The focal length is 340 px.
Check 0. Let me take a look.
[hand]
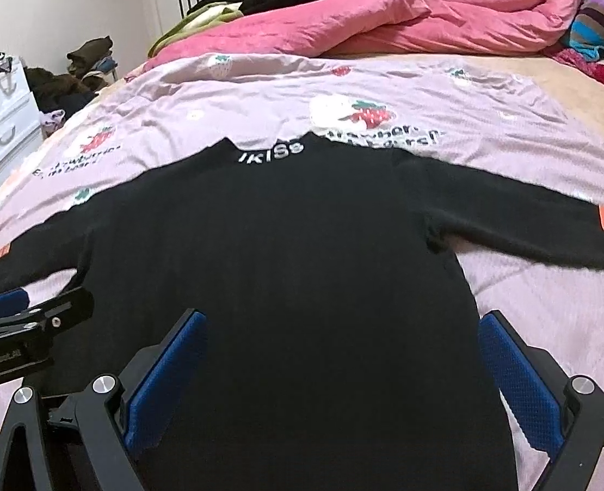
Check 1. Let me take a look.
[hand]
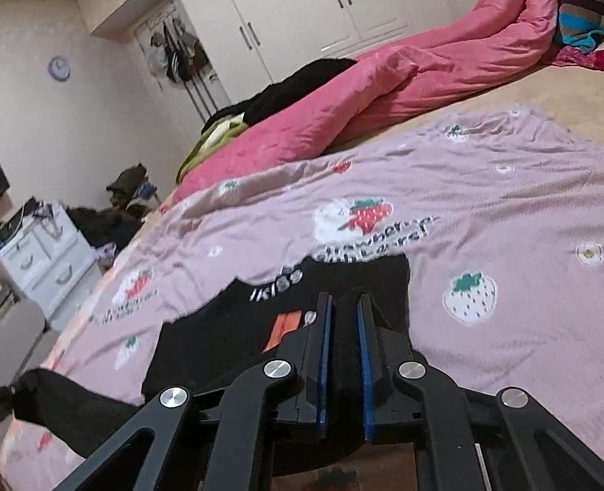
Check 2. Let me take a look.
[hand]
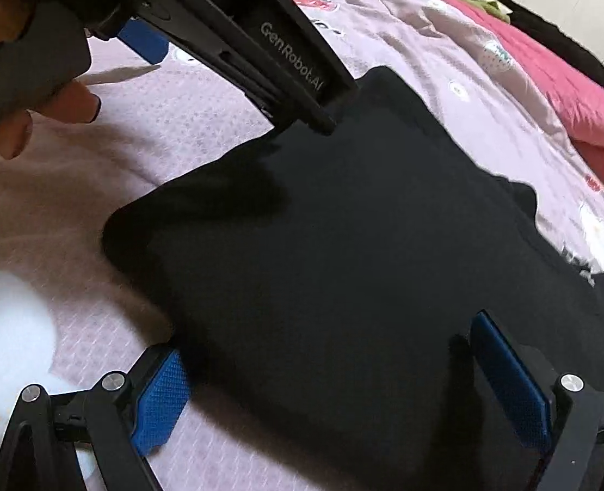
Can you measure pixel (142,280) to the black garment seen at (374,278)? ~0.084 metres
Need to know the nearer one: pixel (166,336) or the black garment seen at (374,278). The closer one is pixel (166,336).
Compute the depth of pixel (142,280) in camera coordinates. It's 0.102 metres away.
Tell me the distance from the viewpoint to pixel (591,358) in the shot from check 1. Estimated at 0.188 metres.
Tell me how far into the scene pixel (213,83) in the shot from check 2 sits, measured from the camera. About 0.185 metres.
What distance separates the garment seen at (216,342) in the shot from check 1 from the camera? 0.450 metres from the camera.
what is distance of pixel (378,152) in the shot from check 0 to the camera Pixel (378,152) in the shot from check 0 sits about 0.413 metres away.
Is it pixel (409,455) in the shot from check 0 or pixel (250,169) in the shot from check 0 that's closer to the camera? Pixel (409,455) in the shot from check 0 is in front.
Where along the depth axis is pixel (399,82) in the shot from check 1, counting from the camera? It's about 0.922 metres away.
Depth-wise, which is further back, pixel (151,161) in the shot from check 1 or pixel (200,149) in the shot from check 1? That's pixel (151,161) in the shot from check 1.
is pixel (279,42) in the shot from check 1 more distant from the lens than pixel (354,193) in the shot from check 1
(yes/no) Yes.
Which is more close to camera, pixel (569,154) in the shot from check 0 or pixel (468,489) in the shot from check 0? Pixel (468,489) in the shot from check 0.
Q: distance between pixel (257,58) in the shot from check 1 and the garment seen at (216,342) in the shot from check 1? About 2.562 metres.
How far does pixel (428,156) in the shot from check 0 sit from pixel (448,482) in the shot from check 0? approx 0.377 metres
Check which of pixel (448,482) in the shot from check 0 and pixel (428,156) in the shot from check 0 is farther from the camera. My answer is pixel (428,156) in the shot from check 0.
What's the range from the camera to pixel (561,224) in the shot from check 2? Maybe 0.270 metres.
